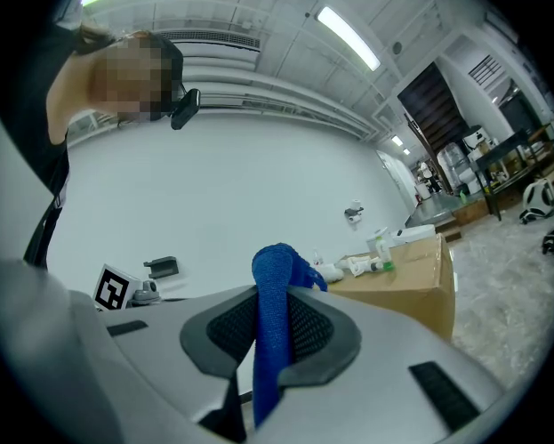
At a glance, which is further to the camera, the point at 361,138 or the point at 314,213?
the point at 361,138

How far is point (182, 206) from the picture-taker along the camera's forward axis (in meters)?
0.82

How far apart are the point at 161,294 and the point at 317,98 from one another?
2.58 metres

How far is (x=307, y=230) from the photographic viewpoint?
113.7 centimetres

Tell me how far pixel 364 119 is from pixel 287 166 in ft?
7.51

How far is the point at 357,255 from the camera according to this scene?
3.569 feet

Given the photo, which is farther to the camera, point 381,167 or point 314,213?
point 381,167

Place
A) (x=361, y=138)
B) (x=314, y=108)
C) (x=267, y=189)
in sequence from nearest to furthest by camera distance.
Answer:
(x=267, y=189) → (x=314, y=108) → (x=361, y=138)

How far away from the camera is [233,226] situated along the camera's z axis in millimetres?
911

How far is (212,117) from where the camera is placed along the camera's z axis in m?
1.22

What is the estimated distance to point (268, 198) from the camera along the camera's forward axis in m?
1.10

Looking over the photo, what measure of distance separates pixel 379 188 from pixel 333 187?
1440 millimetres

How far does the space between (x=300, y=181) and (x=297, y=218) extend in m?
0.43

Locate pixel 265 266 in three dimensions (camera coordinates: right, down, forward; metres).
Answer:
(-0.009, 0.034, 0.099)

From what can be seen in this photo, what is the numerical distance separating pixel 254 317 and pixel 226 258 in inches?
31.89

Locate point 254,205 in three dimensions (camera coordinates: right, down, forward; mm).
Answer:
(-173, -125, 1030)

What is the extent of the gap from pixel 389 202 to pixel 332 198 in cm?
171.7

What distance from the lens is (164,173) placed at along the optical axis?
0.83 m

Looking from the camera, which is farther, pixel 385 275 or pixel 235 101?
pixel 235 101

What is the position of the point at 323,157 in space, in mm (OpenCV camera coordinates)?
(638, -892, 1692)

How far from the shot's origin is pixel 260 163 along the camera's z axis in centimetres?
121.9

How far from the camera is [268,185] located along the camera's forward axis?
1.15 meters

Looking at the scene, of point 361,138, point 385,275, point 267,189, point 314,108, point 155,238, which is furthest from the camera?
point 361,138
